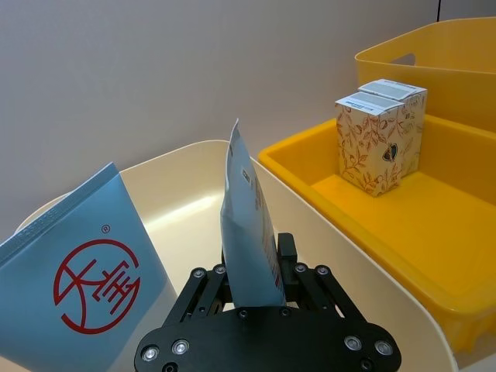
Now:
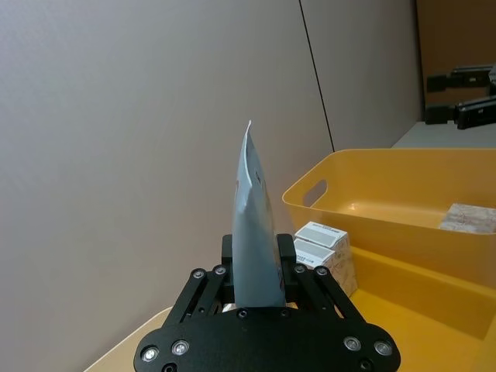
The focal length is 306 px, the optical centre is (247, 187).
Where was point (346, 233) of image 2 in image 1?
[424, 90]
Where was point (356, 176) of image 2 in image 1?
[458, 57]
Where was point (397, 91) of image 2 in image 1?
out of view
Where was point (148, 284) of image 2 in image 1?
[186, 111]
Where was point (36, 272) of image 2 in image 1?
[74, 56]
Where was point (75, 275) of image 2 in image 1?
[113, 74]
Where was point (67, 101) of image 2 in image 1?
out of view
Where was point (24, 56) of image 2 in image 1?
out of view
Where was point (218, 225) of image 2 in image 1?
[272, 72]
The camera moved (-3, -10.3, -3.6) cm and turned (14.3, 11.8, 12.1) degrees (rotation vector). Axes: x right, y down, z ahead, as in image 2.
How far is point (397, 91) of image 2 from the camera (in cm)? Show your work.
Same point in image 1: out of view, so can't triangulate
Depth by eye ≈ 79.3 cm
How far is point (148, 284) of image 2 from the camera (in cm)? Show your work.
Same point in image 1: (186, 111)
Lens distortion: small
Corrected for the turn = (186, 111) rotated by (-14.3, -11.8, -12.1) degrees = (112, 208)
Shift in y = 208 − 284 = -76 px
Pixels from centre = 208 − 187 = 21 px
Depth = (focal length × move down − pixels from centre × move ahead) / shift = (306 × (-10.3) − 21 × (-3.6)) / (-76) = (-3151.8 − (-75.6)) / (-76) = -3076.2 / (-76) = 40.5 cm
